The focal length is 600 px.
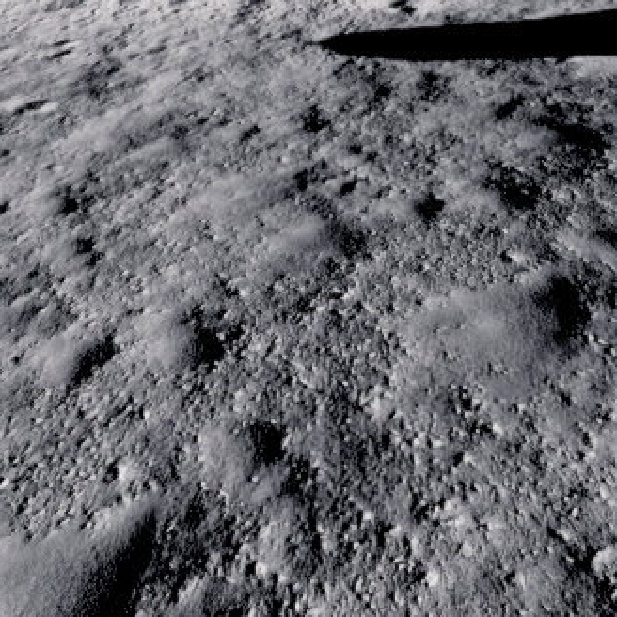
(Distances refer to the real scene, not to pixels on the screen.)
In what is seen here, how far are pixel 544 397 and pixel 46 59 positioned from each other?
14.3 metres

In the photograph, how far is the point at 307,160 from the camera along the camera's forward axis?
880 centimetres

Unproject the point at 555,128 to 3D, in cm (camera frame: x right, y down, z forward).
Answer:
(358, -258, 892)

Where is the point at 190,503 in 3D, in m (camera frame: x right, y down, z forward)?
(-0.78, 1.30, 3.91)

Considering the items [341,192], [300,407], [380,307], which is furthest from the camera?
[341,192]

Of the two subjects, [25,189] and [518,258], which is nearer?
[518,258]

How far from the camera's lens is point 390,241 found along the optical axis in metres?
6.52

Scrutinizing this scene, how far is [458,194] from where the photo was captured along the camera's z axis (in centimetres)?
736

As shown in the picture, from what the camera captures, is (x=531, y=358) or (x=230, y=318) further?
(x=230, y=318)

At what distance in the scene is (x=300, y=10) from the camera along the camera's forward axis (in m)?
17.5

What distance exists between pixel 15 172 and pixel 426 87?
723 cm

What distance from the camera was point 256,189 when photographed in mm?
8099

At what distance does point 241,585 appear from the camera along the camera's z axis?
3370 millimetres

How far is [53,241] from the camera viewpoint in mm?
7378

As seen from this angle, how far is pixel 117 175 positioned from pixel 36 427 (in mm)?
5209

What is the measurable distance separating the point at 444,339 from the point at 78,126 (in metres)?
8.55

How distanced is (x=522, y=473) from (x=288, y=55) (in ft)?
40.3

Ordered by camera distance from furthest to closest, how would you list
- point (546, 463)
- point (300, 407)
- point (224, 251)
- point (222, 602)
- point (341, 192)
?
point (341, 192), point (224, 251), point (300, 407), point (546, 463), point (222, 602)

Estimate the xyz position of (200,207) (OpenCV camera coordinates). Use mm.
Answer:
(-1387, -1273, 7774)

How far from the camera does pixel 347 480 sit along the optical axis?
3.90m

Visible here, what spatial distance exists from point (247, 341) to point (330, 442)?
1481 millimetres

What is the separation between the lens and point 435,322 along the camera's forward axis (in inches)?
204

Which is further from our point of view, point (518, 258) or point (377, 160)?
point (377, 160)
